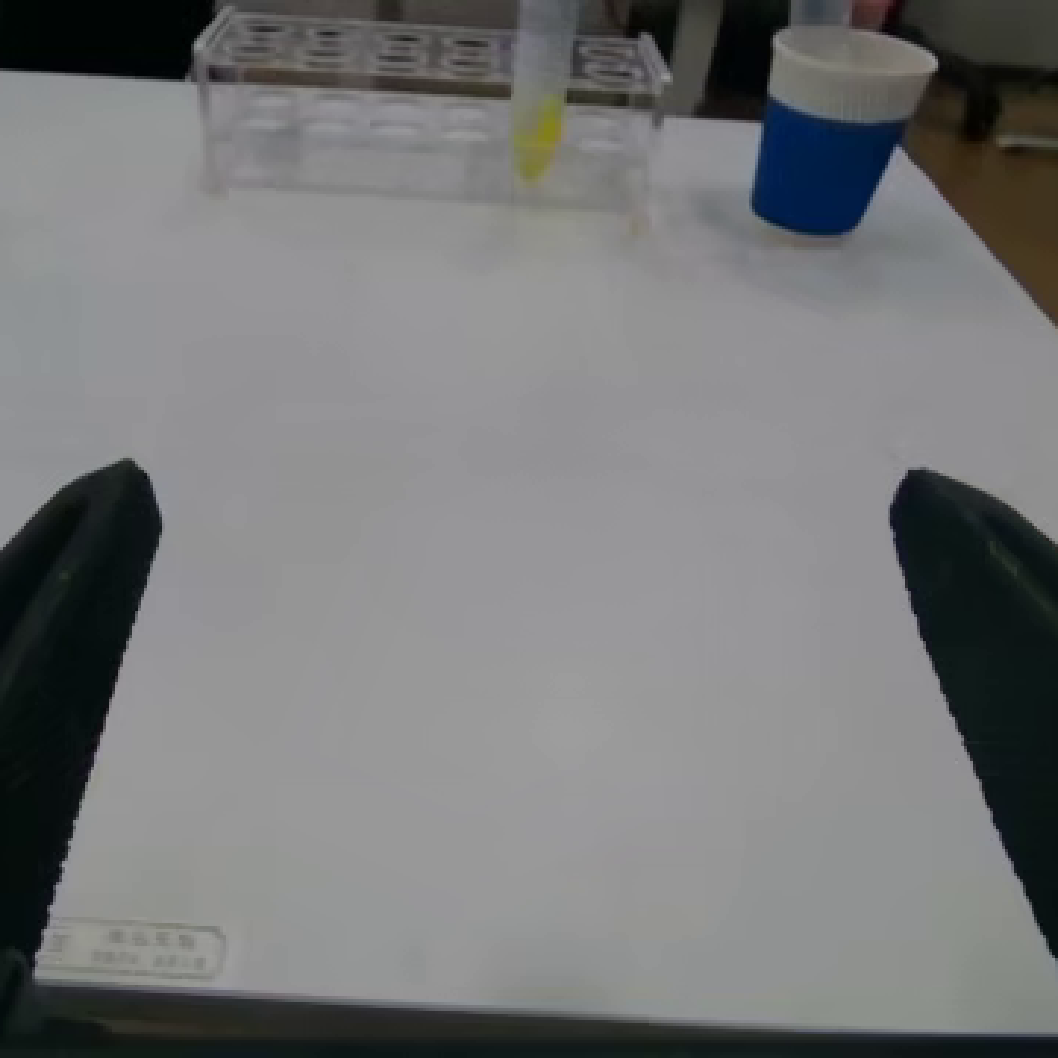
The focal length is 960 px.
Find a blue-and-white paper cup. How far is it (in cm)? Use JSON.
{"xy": [850, 74], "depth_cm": 43.8}
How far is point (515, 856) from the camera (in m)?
0.24
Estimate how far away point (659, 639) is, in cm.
29.8
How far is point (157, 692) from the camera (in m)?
0.27
